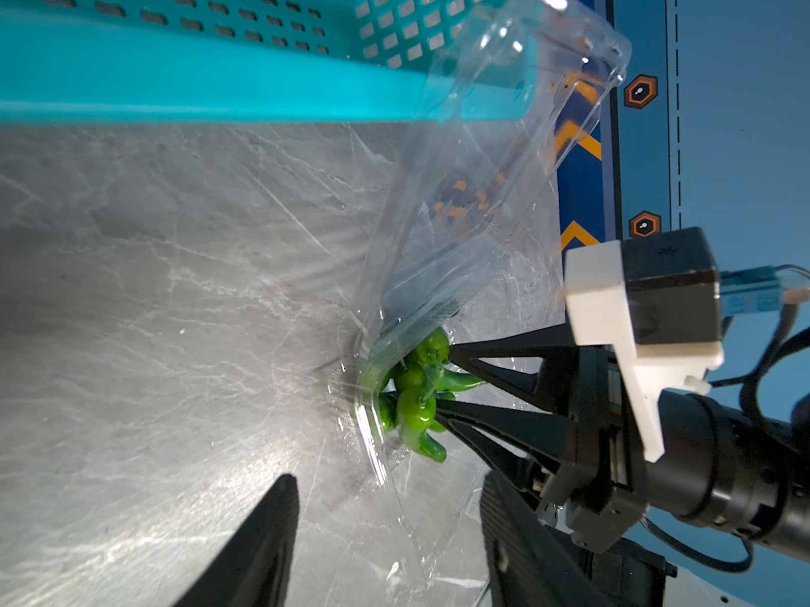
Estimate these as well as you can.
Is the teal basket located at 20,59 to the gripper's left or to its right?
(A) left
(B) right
(A) left
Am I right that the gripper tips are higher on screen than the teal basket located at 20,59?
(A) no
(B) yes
(A) no
